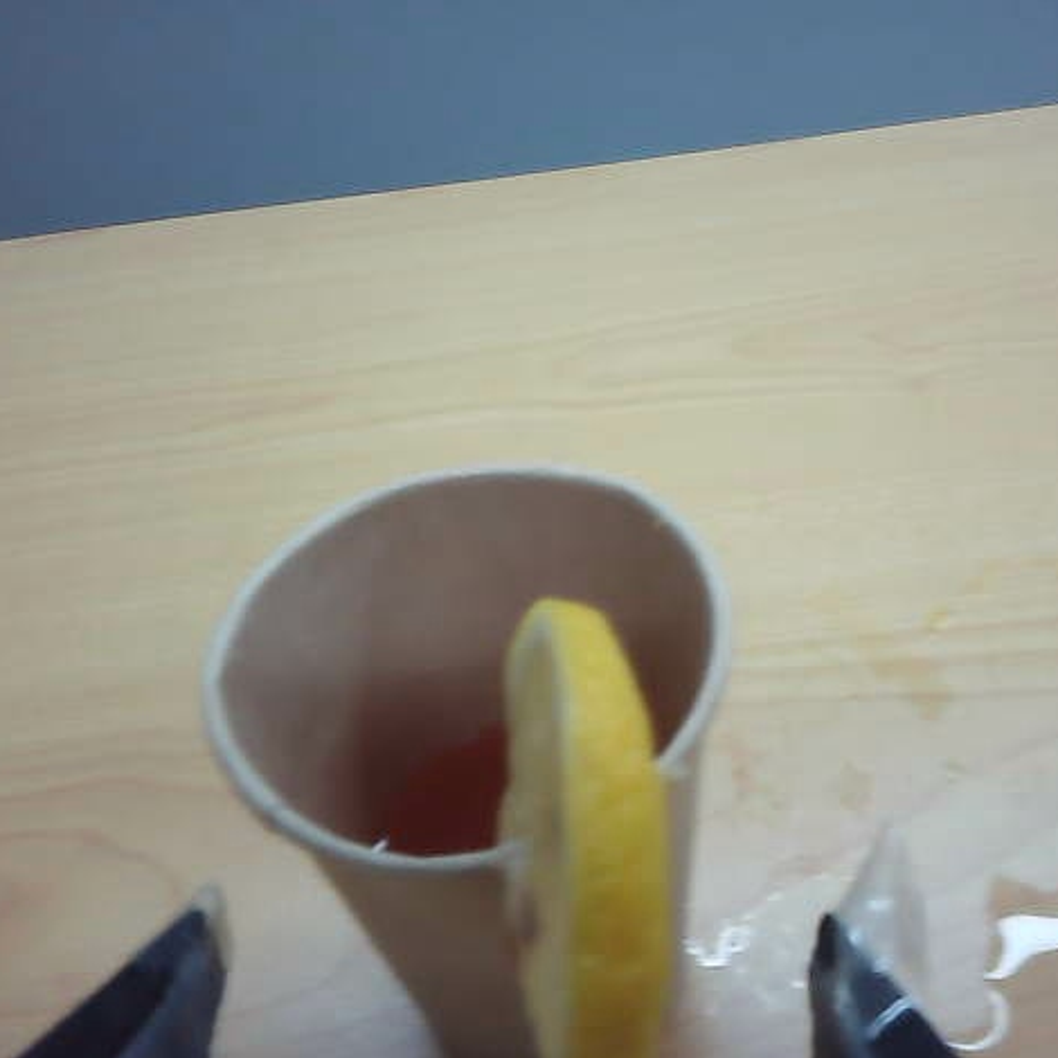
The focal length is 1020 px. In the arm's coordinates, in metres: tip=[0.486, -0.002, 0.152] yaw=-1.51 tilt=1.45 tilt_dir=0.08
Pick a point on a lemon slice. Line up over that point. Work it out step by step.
Lemon slice: at (588, 845)
Spot straight below the gripper: (508, 956)
Offset right in the image ≈ 0.010 m
Offset up in the image ≈ 0.000 m
Image right, in the arm's axes = (cos(yaw), sin(yaw)) = (cos(-1.51), sin(-1.51)) = (0.061, -0.998)
Image up, in the arm's axes = (-sin(yaw), cos(yaw)) = (0.998, 0.061)
Move = offset right · image right + offset up · image up = 0.010 · (0.061, -0.998) + 0.000 · (0.998, 0.061) = (0.001, -0.010) m
Target = tip + move = (0.486, -0.002) + (0.001, -0.010) = (0.487, -0.012) m
Length of the move = √(0.001² + (-0.010)²) = 0.010 m
Lined up already (within 0.02 m)? 0.010 < 0.02, so yes
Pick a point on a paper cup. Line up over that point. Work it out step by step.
Paper cup: at (352, 678)
Spot straight below the gripper: (508, 956)
Offset right in the image ≈ -0.038 m
Offset up in the image ≈ 0.070 m
Image right, in the arm's axes = (cos(yaw), sin(yaw)) = (cos(-1.51), sin(-1.51)) = (0.061, -0.998)
Image up, in the arm's axes = (-sin(yaw), cos(yaw)) = (0.998, 0.061)
Move = offset right · image right + offset up · image up = -0.038 · (0.061, -0.998) + 0.070 · (0.998, 0.061) = (0.068, 0.042) m
Target = tip + move = (0.486, -0.002) + (0.068, 0.042) = (0.554, 0.040) m
Length of the move = √(0.068² + 0.042²) = 0.080 m
Lined up already (within 0.02 m)? 0.080 ≥ 0.02, so no
